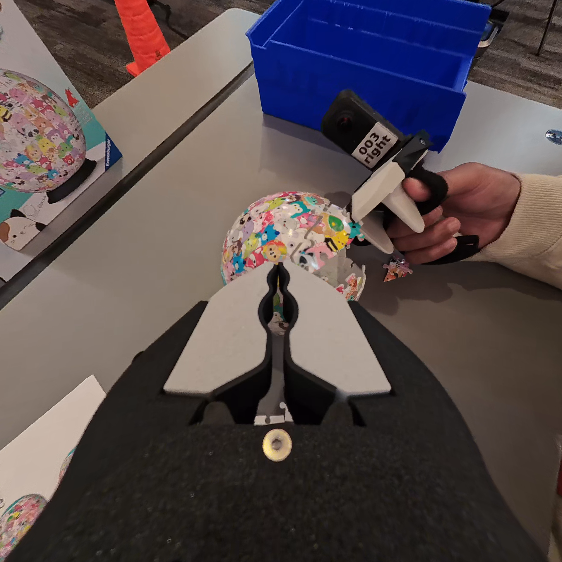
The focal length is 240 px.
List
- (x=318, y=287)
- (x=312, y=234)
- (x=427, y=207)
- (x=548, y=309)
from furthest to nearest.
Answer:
(x=548, y=309) > (x=427, y=207) > (x=312, y=234) > (x=318, y=287)

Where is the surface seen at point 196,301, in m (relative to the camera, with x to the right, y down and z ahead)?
(-0.100, 0.025, 0.278)

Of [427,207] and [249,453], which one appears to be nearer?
[249,453]

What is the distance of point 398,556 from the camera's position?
0.036 m

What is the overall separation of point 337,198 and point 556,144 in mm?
373

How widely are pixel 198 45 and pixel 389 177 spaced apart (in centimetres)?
56.0

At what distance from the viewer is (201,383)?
65 millimetres

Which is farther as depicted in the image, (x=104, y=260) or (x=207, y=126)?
(x=207, y=126)

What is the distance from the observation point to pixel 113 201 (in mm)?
332

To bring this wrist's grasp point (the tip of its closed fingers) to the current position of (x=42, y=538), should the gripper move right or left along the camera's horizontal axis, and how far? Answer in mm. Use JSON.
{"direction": "left", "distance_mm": 40}

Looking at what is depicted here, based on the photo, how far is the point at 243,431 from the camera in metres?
0.051

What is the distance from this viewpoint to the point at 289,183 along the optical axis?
34.5 cm

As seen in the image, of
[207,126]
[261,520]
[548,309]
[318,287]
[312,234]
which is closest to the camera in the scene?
[261,520]

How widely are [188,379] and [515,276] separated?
38.7 centimetres

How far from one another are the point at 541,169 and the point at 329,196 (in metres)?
0.326

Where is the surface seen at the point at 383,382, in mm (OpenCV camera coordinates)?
(28, 28, 65)

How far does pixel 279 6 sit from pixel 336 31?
12.9cm

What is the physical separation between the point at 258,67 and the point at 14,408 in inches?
19.60

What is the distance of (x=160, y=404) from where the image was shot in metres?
0.060

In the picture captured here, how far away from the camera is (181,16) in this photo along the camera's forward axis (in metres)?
1.790

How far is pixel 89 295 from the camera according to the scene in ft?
0.919

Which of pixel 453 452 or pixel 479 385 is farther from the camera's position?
pixel 479 385

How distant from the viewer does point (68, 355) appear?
0.835ft

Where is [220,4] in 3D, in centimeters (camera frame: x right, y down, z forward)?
(-47.6, -217.4, 185.6)

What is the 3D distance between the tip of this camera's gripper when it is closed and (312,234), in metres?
0.033

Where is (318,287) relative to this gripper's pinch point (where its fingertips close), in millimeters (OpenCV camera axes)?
(18, 13, -40)

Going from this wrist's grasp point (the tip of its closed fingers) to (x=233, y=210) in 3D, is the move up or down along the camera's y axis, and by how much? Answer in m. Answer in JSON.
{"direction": "up", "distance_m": 0.089}
